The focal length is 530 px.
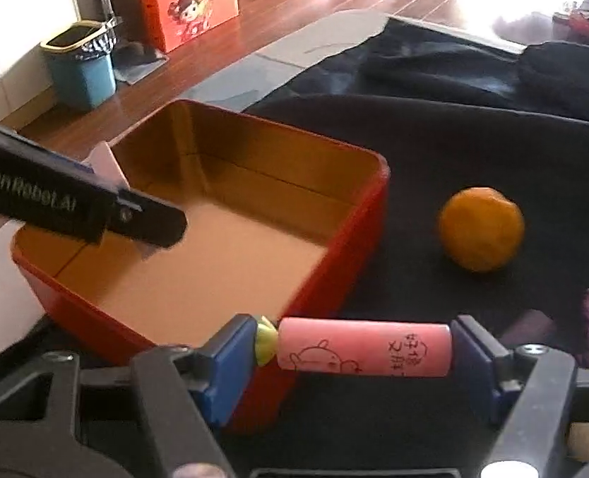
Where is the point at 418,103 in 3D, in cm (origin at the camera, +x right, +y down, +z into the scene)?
(10.1, -11.2, 41.7)

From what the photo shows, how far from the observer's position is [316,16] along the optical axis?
2443 millimetres

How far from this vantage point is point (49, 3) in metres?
1.767

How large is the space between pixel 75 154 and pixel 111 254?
1.547m

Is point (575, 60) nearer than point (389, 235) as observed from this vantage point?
No

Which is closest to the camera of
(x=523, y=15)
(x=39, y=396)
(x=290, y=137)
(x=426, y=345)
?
(x=39, y=396)

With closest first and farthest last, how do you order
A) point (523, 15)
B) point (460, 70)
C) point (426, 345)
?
point (426, 345) < point (460, 70) < point (523, 15)

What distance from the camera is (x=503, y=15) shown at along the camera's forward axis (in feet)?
8.036

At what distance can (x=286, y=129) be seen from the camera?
362 mm

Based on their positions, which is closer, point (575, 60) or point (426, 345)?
point (426, 345)

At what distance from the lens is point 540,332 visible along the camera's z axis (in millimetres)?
286

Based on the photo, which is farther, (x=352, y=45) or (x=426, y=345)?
(x=352, y=45)

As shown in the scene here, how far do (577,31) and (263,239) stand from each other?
2.425 meters

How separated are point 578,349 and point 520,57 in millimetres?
332

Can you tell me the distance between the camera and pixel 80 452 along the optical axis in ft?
0.206

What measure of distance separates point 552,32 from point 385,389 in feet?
8.596

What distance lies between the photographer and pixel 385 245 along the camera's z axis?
1.197ft

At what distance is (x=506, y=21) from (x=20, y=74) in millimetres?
2304

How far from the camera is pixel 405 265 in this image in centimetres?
35.1

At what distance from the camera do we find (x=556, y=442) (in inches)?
2.49

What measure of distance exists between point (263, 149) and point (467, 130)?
16.2 cm

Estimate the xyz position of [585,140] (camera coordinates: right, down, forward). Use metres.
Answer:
(0.226, -0.076, 0.363)

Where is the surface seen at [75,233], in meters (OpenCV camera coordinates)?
(-0.068, -0.001, 0.154)
